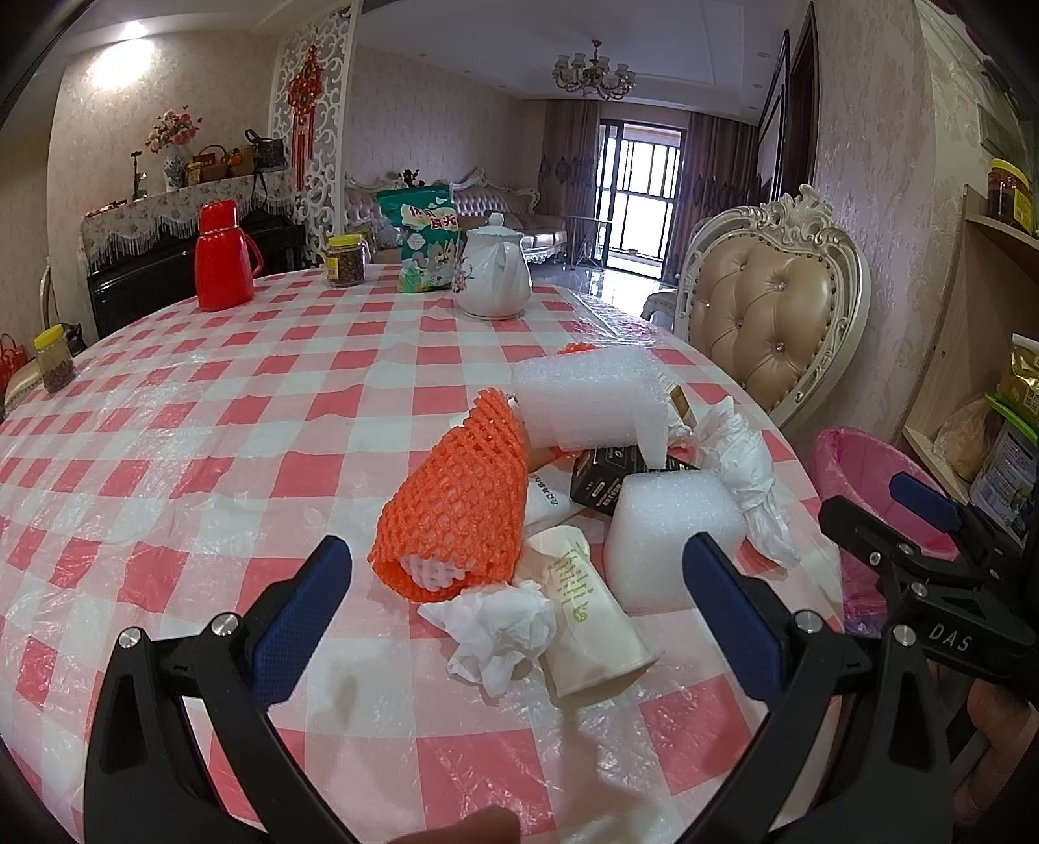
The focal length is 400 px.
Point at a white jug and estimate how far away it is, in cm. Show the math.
Location: (492, 282)
Edges: (461, 257), (530, 276)
Size in the image = √((530 − 461)² + (276 − 257)²) = 72 px
Actual size ≈ 11.3 cm
Distance from the camera = focal length × actual size ÷ size in the image = 400 × 11.3 ÷ 72 = 62.8 cm
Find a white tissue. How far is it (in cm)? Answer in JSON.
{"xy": [499, 628], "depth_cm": 16.2}
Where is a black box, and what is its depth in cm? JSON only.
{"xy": [600, 470], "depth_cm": 24.4}
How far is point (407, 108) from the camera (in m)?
3.000
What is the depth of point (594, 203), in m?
5.038
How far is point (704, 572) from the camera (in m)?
0.096
